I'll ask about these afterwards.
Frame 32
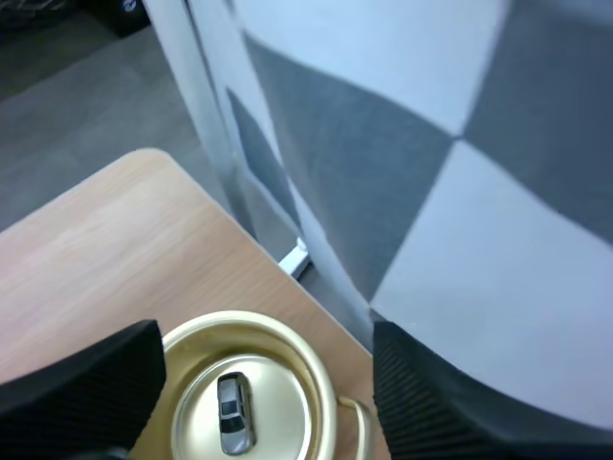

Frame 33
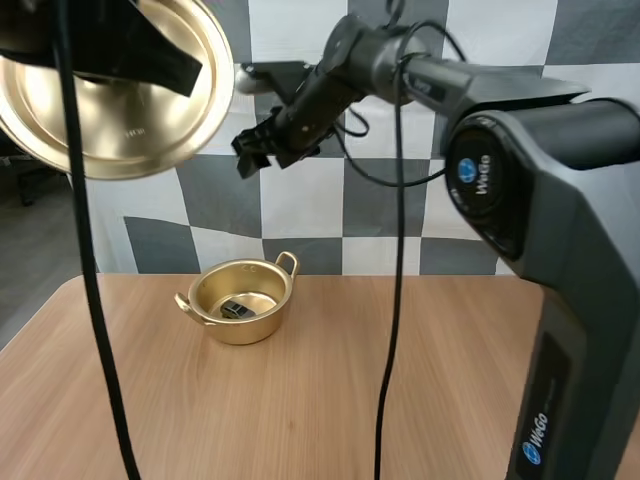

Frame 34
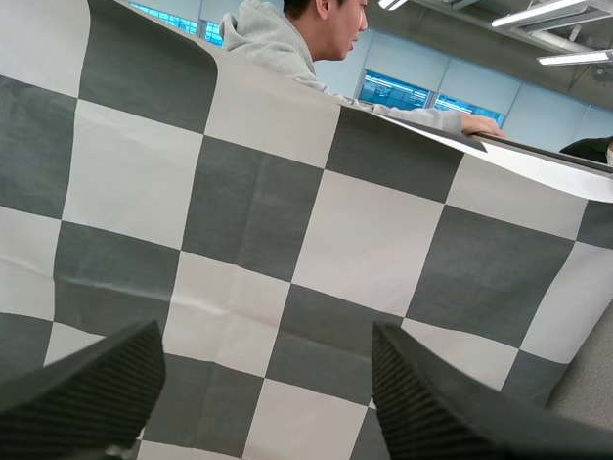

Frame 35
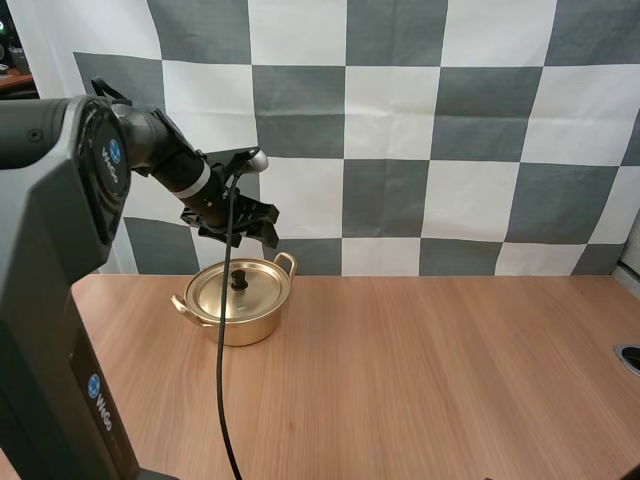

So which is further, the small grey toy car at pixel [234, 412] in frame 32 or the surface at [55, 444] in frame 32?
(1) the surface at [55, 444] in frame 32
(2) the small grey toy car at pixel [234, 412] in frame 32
(2)
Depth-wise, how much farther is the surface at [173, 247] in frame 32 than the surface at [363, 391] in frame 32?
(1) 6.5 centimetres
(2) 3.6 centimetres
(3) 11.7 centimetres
(1)
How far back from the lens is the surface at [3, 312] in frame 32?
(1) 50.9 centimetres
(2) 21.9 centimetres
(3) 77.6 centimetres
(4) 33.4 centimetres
(4)
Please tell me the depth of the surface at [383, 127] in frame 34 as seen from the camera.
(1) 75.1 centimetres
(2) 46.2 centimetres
(2)
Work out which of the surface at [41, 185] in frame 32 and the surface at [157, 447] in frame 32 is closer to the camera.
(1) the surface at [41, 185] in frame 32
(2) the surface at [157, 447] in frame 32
(2)
